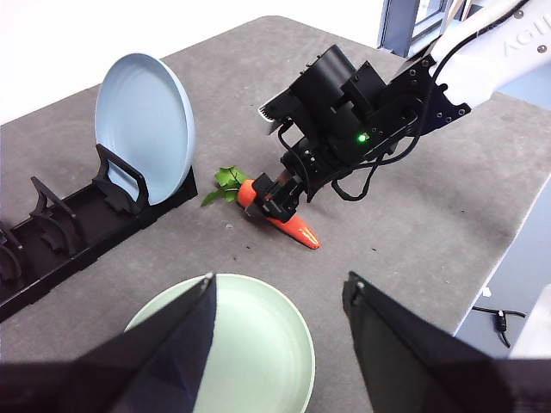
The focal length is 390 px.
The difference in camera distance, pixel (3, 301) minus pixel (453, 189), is -5.9 in.
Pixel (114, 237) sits 20.3 in from the camera.
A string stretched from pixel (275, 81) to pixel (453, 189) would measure 16.8 in.
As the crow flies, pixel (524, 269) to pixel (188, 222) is 53.2 in.
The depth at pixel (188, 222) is 21.8 in.
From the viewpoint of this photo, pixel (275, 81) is 32.3 in away.
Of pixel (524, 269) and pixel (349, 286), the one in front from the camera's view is pixel (349, 286).
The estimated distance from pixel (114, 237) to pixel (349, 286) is 18.2 in.
